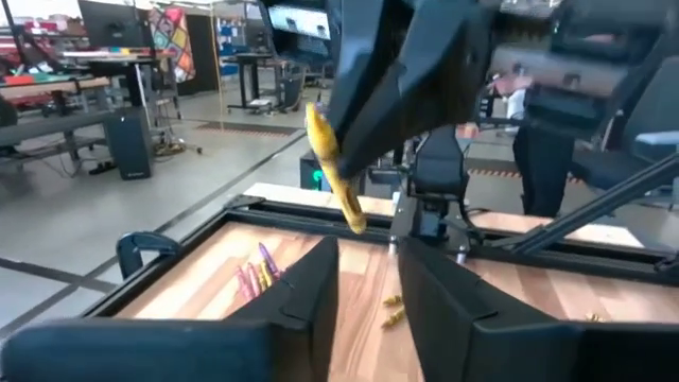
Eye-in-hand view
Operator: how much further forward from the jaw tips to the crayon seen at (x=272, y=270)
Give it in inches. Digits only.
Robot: 13.3
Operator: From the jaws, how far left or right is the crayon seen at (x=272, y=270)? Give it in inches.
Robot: 4.5 left
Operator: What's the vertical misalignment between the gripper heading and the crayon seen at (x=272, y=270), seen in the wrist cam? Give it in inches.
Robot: 8.7 down
